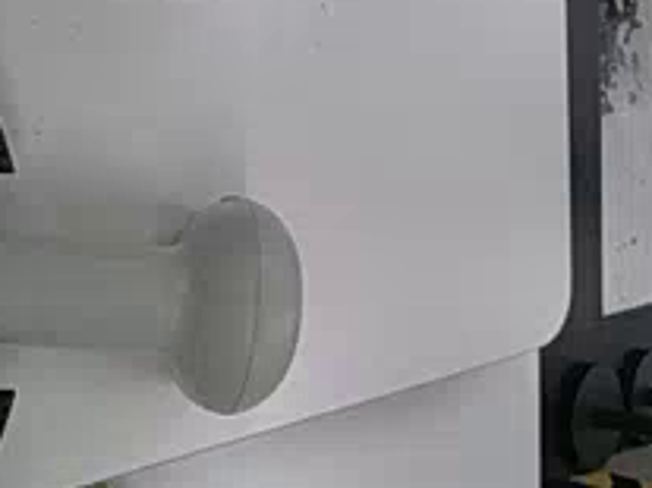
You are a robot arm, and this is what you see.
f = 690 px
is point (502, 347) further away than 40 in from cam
no
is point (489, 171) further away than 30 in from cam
no
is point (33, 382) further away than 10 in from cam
no
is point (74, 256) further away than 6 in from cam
yes
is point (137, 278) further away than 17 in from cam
no
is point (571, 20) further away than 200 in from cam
no
